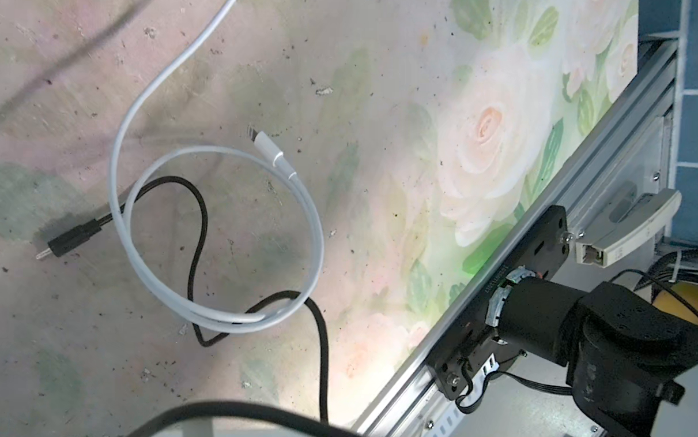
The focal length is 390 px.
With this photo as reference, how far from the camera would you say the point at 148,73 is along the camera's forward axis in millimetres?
167

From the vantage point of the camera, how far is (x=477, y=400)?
16.85 inches

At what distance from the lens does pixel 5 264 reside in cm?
13.7

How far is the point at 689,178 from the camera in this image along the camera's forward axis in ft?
1.970

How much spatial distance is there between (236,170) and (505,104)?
232 mm

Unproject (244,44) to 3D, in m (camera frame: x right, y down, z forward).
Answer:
(-0.053, -0.077, 0.195)

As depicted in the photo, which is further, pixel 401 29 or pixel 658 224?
pixel 658 224

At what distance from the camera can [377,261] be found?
0.959ft

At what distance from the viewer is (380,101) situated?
262 millimetres

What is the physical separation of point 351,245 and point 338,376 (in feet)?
0.320

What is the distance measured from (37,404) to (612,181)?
0.558 meters

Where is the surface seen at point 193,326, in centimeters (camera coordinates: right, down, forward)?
(-8.7, 5.7, 20.0)

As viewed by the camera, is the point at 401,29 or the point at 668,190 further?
the point at 668,190

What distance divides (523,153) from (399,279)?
156 mm

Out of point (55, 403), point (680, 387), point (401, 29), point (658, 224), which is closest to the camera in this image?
point (55, 403)

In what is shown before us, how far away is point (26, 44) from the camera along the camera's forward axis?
0.135m

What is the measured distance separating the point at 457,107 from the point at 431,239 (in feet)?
0.294

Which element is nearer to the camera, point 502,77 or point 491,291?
point 502,77

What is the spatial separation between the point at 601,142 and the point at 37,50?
487 mm

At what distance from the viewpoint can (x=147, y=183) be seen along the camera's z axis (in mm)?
173

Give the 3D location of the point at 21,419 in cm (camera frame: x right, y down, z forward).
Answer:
(-15.7, 8.9, 14.6)

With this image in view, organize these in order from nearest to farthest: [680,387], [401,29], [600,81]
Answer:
[401,29]
[680,387]
[600,81]

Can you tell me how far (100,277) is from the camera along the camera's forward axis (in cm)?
16.3
